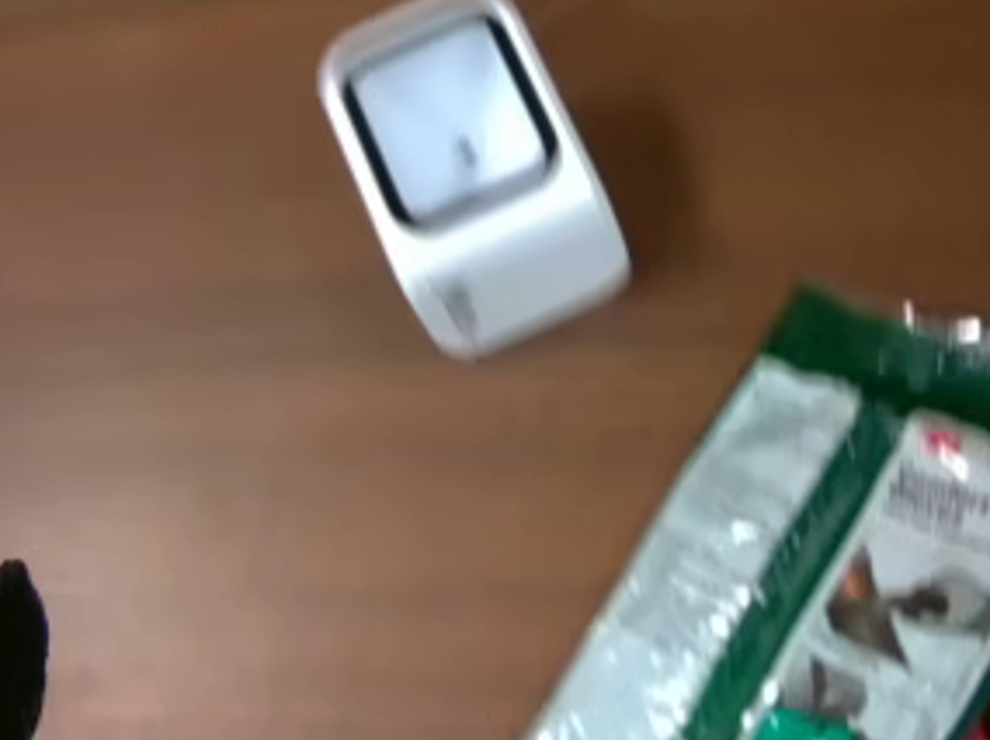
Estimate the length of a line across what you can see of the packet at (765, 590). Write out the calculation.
Physical size ≈ 12.7 cm
Edge pixels: (651, 523), (973, 714)
Size in pixels = √((973 - 651)² + (714 - 523)²) = 374 px
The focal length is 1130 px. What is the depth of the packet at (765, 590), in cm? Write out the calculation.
Distance = focal length · physical size / size in pixels = 1130 · 12.7 / 374 = 38.4 cm
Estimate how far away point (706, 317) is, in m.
0.470
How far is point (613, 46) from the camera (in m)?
0.558
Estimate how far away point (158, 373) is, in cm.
51.3
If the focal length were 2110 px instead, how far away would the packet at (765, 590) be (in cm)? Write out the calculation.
Distance = focal length · physical size / size in pixels = 2110 · 12.7 / 374 = 71.6 cm
